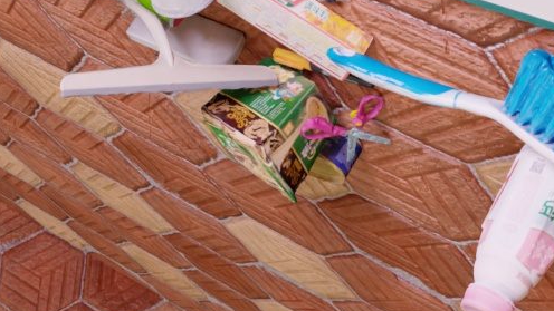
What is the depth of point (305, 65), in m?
1.073
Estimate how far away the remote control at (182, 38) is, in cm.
115.4
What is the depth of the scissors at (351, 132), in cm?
111.1
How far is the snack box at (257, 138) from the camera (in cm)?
113.4
